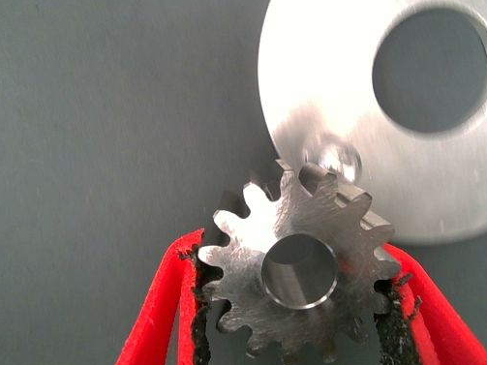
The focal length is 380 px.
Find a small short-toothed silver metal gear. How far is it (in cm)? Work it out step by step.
Location: (295, 302)
Edges: (218, 326), (373, 213)
Size in the image = sqrt((373 - 218)^2 + (326 - 213)^2) = 192 px
Actual size: about 4.1 cm
Depth = focal length * actual size / size in the image = 380 * 4.1 / 192 = 8.1 cm
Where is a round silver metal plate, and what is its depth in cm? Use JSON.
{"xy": [445, 186], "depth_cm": 15.6}
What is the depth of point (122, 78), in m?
0.15
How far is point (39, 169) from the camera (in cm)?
15.8
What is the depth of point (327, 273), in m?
0.08
